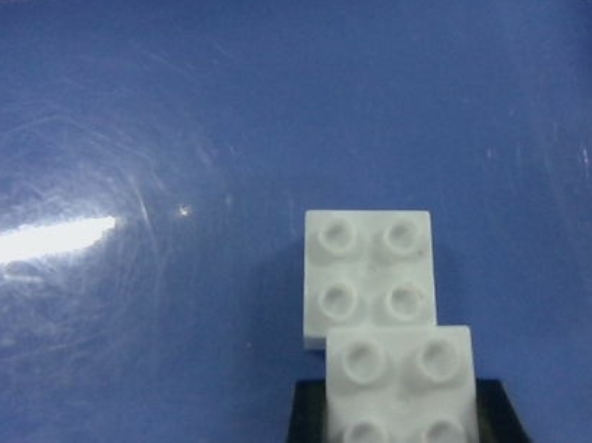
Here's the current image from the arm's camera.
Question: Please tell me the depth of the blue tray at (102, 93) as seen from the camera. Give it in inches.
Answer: Maybe 8.2 in.

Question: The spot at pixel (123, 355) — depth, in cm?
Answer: The depth is 18.2 cm.

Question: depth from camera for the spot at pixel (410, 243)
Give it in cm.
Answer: 16.5 cm from the camera.

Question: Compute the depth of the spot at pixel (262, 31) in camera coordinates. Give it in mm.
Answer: I'd say 215 mm.

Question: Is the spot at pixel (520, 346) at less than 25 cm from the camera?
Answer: Yep.

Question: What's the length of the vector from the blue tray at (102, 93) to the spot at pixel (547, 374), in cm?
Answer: Around 15.2 cm, point to point.

